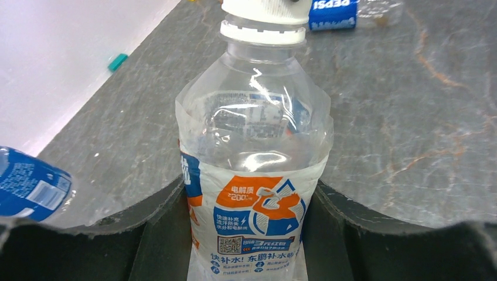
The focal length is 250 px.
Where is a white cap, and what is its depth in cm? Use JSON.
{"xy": [290, 13], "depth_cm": 7.8}
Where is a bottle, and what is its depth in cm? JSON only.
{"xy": [256, 121], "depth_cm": 8.6}
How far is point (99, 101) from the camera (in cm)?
54.1
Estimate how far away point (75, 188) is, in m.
0.303
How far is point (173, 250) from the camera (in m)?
0.091
